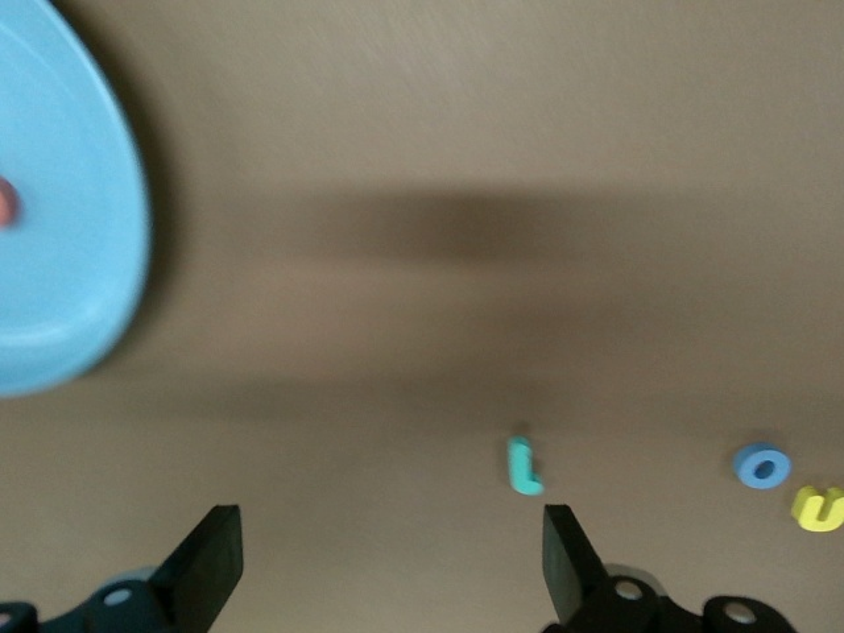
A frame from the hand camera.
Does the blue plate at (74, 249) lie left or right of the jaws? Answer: Left.
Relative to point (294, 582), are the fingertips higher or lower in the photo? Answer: In the photo, the fingertips appear higher than point (294, 582).
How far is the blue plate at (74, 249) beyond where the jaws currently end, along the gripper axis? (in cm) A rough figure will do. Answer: The blue plate at (74, 249) is 7 centimeters ahead.
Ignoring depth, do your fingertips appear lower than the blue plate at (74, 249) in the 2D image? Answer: Yes.
